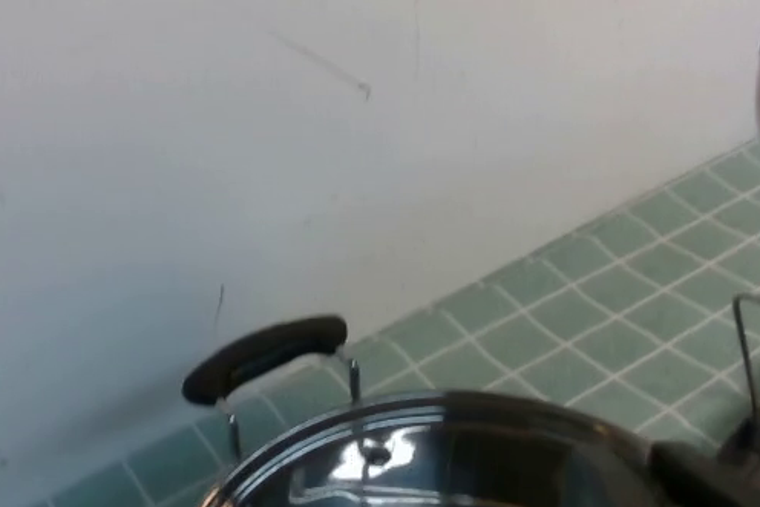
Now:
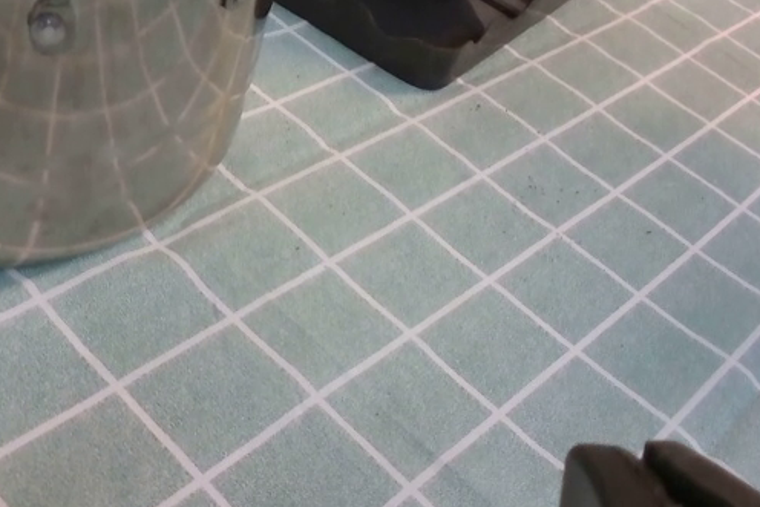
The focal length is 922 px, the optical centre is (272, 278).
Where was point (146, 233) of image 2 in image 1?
out of view
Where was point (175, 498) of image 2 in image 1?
out of view
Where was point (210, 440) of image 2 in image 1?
out of view
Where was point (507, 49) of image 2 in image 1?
out of view
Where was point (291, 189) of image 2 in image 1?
out of view
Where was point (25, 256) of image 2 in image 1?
out of view
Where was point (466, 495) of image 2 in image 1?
out of view
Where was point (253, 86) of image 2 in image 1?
out of view
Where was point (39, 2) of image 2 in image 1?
out of view
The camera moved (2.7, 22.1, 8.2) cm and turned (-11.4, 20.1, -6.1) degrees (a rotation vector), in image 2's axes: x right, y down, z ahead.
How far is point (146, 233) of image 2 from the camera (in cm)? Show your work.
In image 1: out of view, so can't triangulate
Depth by eye: about 33.8 cm
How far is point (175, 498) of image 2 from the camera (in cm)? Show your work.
In image 1: out of view, so can't triangulate
Depth by eye: about 26.8 cm
